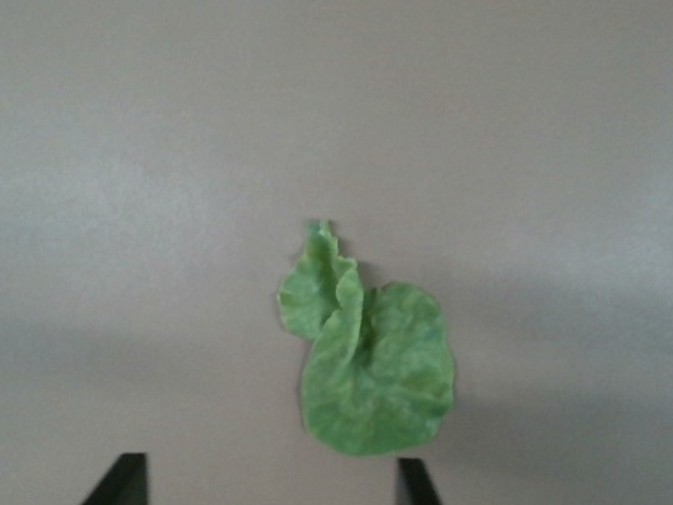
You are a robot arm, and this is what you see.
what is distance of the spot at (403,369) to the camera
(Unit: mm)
That's 330 mm.
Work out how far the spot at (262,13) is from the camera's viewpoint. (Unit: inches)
I'd estimate 13.2 in.
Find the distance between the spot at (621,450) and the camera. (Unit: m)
Looks like 0.337 m.
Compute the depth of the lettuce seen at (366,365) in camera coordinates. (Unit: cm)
33.2 cm, roughly.
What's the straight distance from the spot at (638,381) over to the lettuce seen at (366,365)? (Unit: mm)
It's about 162 mm.
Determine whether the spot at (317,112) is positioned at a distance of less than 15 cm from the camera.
nope
